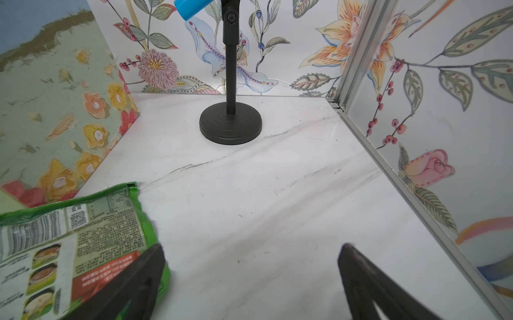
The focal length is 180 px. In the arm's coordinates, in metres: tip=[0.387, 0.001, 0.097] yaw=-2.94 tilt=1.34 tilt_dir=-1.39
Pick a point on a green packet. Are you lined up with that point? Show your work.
Green packet: pixel (68, 243)
Going straight down, the gripper lands at: (241, 301)
Offset right in the image ≈ -0.150 m
Offset up in the image ≈ 0.033 m
Image right, in the arm's axes = (cos(yaw), sin(yaw)) = (cos(-2.94), sin(-2.94)) = (-0.980, -0.200)
Image up, in the arm's axes = (-sin(yaw), cos(yaw)) = (0.200, -0.980)
Move = offset right × image right + offset up × image up = -0.150 × (-0.980, -0.200) + 0.033 × (0.200, -0.980) = (0.154, -0.002) m
Target = tip + move = (0.387, 0.001) + (0.154, -0.002) = (0.541, -0.001) m
Length of the move = √(0.154² + (-0.002)²) = 0.154 m
Lined up (within 0.02 m)? 0.154 ≥ 0.02, so no
